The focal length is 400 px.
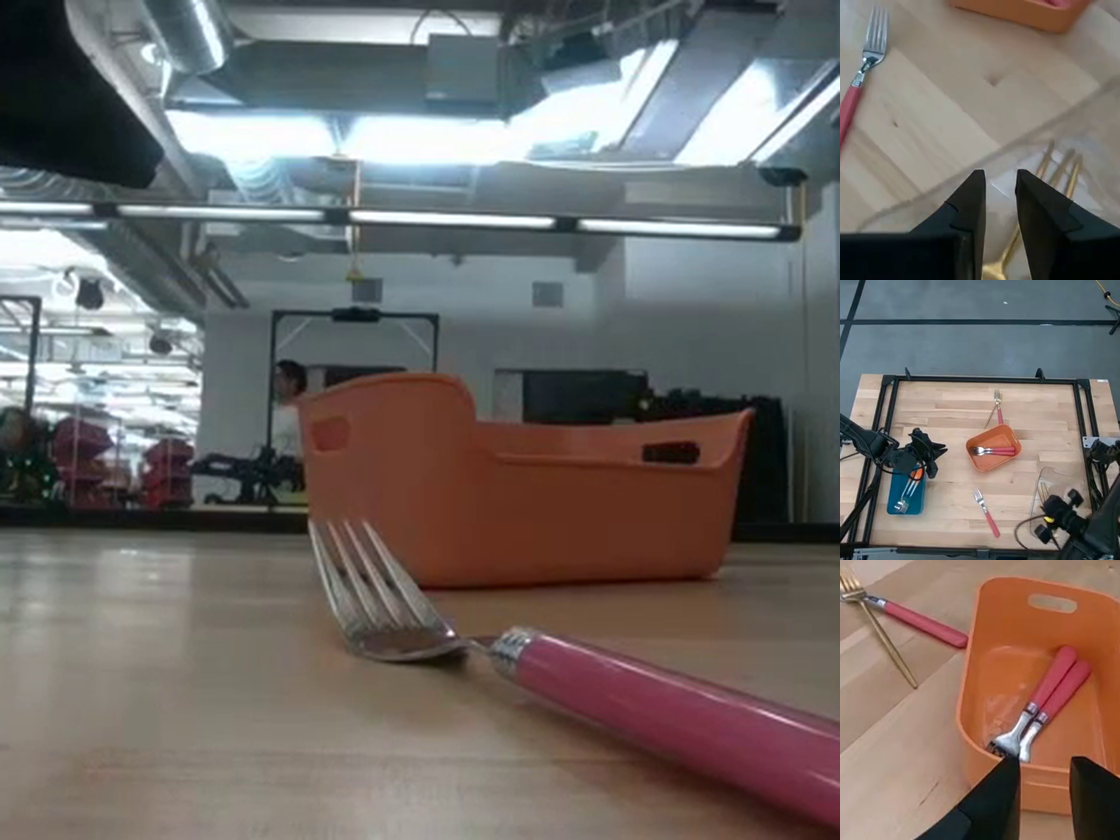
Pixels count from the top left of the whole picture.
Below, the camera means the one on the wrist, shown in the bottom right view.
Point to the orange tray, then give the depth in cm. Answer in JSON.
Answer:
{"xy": [1086, 734], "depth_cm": 35.5}

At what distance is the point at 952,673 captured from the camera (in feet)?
1.274

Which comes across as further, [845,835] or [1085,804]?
[845,835]

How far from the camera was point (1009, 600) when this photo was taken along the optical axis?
1.241 feet

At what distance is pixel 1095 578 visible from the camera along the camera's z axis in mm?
554

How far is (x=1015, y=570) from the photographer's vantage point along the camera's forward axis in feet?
1.753

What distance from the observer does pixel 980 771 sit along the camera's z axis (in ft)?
0.872

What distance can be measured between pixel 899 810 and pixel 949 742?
0.071 metres

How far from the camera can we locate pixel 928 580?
0.490 meters

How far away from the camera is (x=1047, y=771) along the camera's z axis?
0.241 meters

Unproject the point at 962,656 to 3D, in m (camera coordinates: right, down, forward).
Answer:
(-0.017, -0.044, 0.407)

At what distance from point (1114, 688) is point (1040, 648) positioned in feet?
0.303

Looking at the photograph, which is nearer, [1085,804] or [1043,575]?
[1085,804]

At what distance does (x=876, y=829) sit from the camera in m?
0.277

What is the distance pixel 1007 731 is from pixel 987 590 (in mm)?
127

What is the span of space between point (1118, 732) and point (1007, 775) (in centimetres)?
26.5

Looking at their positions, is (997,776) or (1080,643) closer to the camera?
(997,776)

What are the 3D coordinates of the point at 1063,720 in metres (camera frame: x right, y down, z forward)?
(0.077, 0.019, 0.362)
